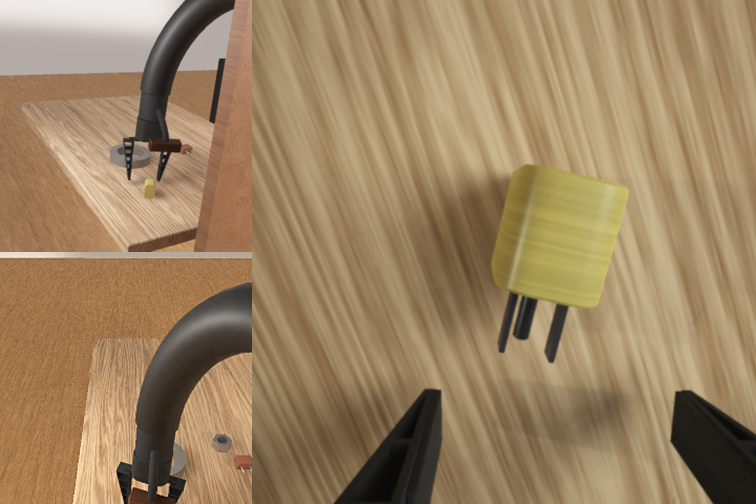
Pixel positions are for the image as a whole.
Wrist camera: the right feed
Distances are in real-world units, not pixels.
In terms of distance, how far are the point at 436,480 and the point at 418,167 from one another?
4.04 inches

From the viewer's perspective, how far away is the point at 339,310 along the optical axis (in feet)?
0.387

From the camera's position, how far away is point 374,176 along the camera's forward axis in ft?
0.369

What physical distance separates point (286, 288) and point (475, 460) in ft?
0.271

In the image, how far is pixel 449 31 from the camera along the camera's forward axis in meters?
0.108

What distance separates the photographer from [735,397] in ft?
0.430

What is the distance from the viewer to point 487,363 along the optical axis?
12.4cm

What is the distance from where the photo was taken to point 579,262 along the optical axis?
0.083 metres

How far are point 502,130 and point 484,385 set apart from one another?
0.080 meters

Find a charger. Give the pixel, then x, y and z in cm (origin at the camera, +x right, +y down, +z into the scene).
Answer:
(554, 245), at (1.1, -0.1, 8.2)

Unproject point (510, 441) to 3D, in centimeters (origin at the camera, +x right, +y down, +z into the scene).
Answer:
(0.2, 6.3, 12.8)

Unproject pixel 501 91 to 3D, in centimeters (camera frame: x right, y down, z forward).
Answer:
(-0.1, -4.7, 11.1)

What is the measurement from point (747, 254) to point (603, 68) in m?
0.073

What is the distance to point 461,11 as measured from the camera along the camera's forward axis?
0.353ft

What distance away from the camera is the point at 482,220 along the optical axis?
117 mm
